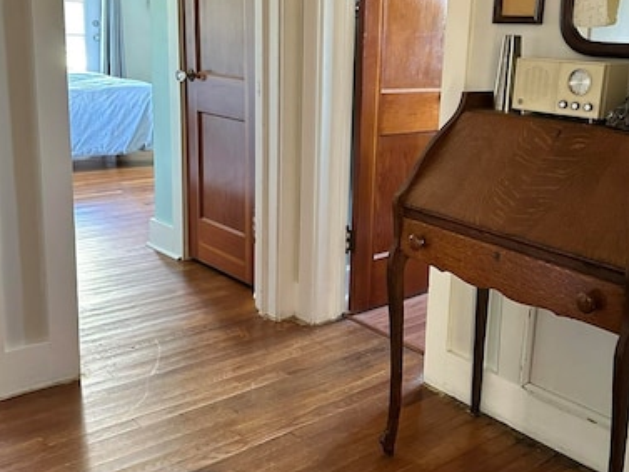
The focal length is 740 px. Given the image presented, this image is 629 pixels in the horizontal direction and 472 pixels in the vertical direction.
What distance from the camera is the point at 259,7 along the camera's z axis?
2915 millimetres

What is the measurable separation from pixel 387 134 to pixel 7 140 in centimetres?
144

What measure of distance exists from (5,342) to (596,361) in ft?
5.97

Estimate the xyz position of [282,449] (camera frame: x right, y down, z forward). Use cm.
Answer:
(-9, 62, 222)

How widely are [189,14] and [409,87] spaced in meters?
1.15

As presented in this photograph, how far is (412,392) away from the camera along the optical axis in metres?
2.57

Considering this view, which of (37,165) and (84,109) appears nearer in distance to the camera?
(37,165)

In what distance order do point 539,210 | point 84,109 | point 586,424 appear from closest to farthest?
point 539,210 < point 586,424 < point 84,109

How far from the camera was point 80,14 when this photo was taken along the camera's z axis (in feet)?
24.6

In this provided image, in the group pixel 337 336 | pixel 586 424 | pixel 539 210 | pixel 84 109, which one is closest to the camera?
pixel 539 210

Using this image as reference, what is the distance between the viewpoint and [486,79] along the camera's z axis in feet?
7.27

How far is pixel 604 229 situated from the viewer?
155 centimetres

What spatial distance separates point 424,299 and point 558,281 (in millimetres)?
1840

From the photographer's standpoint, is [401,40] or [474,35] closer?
[474,35]

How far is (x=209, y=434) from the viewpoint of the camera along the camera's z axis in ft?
7.54

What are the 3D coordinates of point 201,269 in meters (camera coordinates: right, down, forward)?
(-0.55, 0.16, 3.78)

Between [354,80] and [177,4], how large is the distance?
114cm

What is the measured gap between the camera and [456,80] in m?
2.30

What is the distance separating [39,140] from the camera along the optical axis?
2.41m

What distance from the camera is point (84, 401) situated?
250cm

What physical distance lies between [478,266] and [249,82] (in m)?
1.74

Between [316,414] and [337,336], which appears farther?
[337,336]

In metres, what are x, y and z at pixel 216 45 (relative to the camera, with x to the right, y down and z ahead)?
(-0.44, -0.87, 3.42)
